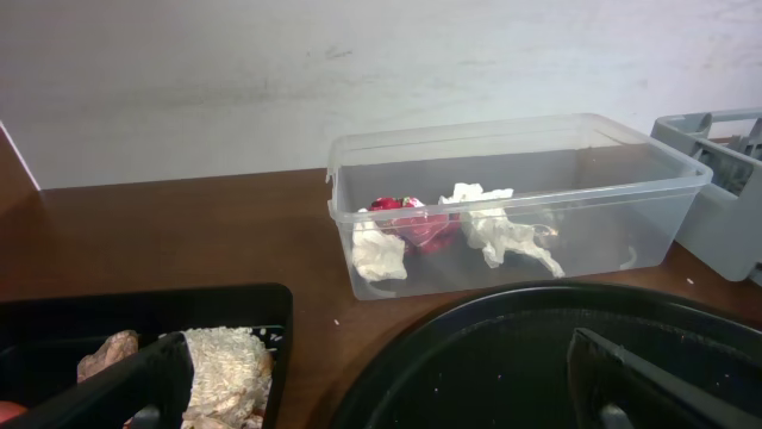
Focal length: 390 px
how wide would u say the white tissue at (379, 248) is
Somewhere near 1.7in.

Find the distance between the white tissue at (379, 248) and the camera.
12.3in or so.

